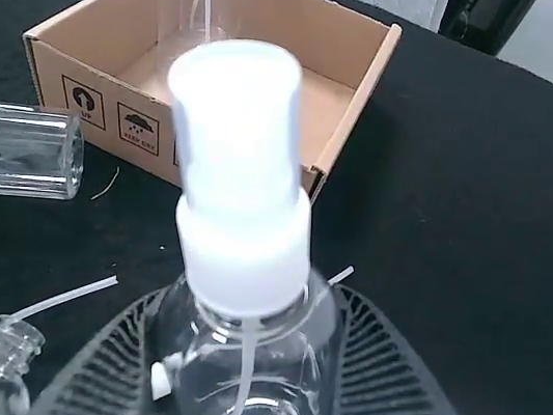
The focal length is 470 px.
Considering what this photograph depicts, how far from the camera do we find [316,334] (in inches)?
3.98

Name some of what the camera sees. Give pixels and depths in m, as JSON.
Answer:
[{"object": "upright capped bottle", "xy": [239, 234], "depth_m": 0.083}]

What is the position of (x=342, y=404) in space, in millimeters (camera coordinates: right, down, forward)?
(12, 36, 87)

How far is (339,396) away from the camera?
0.09 m

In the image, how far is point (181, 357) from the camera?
0.10 metres

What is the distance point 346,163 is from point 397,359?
192 millimetres

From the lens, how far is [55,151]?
8.23 inches

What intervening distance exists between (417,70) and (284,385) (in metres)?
0.31

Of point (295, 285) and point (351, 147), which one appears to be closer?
point (295, 285)

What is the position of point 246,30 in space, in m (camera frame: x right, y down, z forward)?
(-0.022, -0.126, 0.337)

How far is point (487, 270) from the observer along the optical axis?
254 millimetres

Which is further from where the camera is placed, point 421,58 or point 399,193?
point 421,58

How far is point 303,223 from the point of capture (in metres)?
0.09

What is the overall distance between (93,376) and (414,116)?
281 millimetres

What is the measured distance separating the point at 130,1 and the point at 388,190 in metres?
0.19

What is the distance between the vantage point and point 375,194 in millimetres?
269

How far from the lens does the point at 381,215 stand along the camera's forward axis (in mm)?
260

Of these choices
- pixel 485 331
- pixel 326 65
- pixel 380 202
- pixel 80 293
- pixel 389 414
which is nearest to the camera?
pixel 389 414
